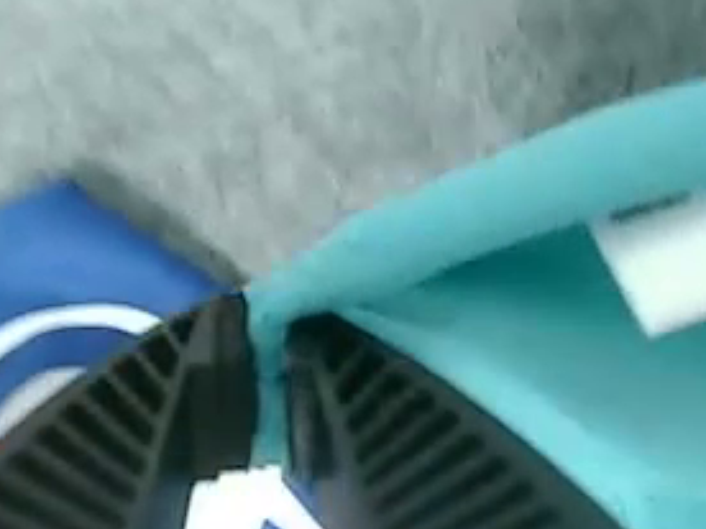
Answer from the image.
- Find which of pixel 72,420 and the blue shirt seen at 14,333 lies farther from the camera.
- the blue shirt seen at 14,333
